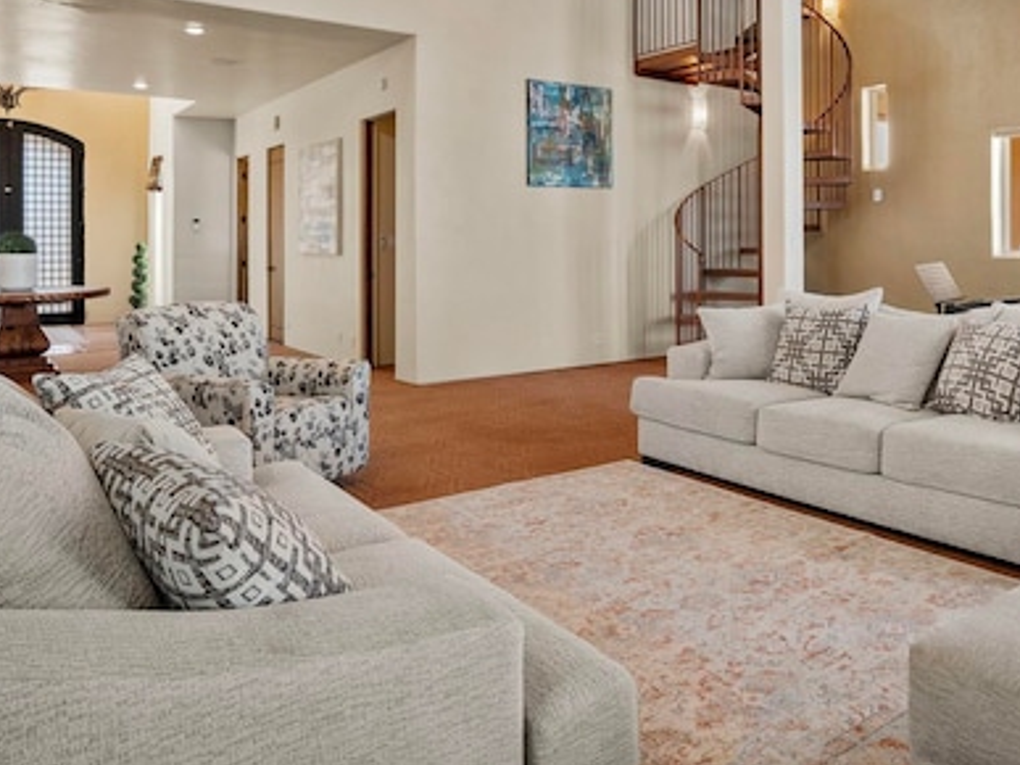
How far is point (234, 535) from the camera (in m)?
1.34
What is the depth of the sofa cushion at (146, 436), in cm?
185.4
